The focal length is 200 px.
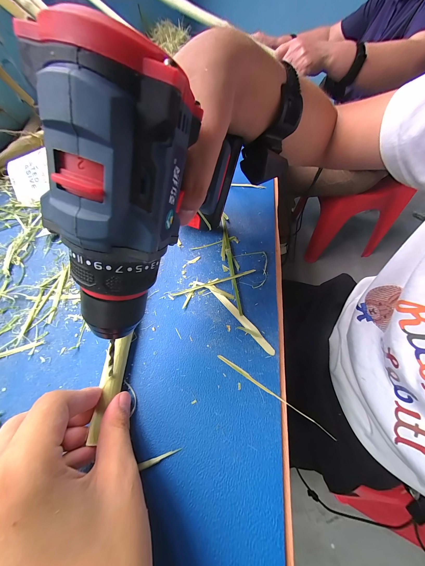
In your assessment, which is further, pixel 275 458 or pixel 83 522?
pixel 275 458

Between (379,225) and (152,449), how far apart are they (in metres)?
1.341

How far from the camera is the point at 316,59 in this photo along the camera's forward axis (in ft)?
1.539

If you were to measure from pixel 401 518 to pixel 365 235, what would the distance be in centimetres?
136.4

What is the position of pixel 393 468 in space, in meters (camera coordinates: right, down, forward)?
(0.283, 0.291, 0.320)

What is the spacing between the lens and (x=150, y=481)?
148mm

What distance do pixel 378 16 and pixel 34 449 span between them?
135.0 cm

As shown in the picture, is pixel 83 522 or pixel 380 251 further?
pixel 380 251

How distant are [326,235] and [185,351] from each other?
114.3cm

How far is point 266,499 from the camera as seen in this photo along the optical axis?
0.143 meters

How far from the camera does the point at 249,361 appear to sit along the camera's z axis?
0.191 metres

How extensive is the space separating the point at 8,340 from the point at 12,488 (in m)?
0.185

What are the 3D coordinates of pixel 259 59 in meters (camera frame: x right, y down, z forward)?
(0.038, -0.177, 0.162)

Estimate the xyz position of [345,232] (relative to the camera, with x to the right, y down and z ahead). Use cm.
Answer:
(89.2, -34.0, 136.9)

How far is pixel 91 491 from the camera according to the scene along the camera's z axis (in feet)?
0.339

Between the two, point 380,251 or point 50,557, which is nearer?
point 50,557

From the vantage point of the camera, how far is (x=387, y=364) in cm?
27.8

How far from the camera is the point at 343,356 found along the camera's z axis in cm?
38.0

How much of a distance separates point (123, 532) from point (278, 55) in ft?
2.641

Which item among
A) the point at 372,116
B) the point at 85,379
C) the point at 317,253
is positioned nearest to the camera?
the point at 85,379

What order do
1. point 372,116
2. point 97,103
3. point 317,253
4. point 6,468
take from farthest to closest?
1. point 317,253
2. point 372,116
3. point 6,468
4. point 97,103

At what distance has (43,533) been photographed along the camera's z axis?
82 millimetres

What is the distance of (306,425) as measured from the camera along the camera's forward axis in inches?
14.59
